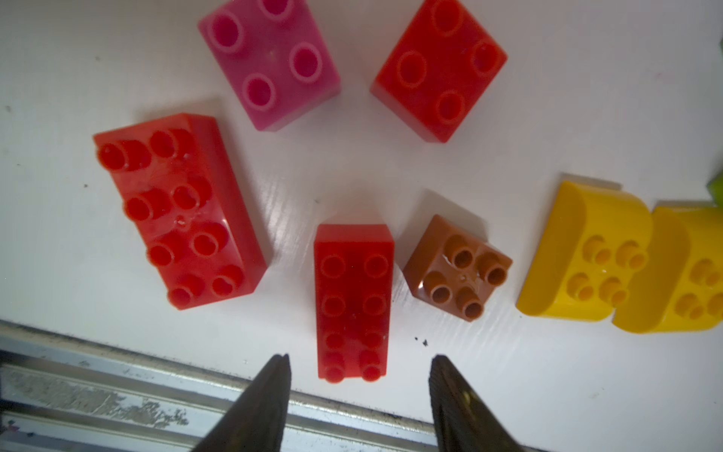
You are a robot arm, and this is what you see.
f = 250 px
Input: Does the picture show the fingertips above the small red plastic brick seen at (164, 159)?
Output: No.
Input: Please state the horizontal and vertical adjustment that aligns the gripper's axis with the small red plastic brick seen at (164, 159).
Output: To line the gripper up with the small red plastic brick seen at (164, 159) in its own frame, it should move 0.062 m to the left and 0.070 m up.
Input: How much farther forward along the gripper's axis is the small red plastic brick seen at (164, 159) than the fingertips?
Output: 0.018 m along the approach axis.
